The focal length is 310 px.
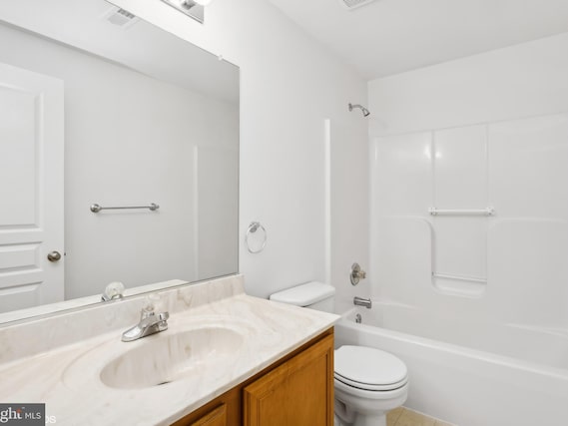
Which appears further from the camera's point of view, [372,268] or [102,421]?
[372,268]

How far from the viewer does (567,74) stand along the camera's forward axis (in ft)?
6.58

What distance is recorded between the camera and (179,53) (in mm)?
1327

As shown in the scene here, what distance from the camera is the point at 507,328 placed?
2144mm

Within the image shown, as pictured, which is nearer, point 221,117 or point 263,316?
point 263,316

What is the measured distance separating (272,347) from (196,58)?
1.23 meters

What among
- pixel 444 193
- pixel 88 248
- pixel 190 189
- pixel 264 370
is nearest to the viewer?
pixel 264 370

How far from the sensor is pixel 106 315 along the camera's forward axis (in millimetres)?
1047

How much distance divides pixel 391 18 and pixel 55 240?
209 centimetres

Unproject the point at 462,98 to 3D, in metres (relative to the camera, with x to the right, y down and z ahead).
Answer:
(1.40, -0.90, 2.38)

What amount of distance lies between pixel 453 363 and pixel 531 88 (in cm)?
195

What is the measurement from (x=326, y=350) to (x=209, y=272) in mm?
625

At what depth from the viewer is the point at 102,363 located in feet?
2.79

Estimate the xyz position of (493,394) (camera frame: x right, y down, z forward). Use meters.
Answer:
(1.06, 0.91, 1.52)

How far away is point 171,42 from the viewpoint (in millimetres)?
1302

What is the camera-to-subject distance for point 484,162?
2.29 m

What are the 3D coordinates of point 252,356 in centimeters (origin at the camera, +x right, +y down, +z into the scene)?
(-9, 40, 86)

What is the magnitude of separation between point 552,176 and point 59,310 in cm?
280

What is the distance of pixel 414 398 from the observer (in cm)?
177

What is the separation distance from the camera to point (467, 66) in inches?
92.5

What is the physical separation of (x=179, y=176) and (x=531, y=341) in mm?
2467

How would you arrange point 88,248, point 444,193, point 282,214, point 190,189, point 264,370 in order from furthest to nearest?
point 444,193
point 282,214
point 190,189
point 88,248
point 264,370

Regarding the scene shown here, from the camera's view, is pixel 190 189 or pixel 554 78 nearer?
pixel 190 189
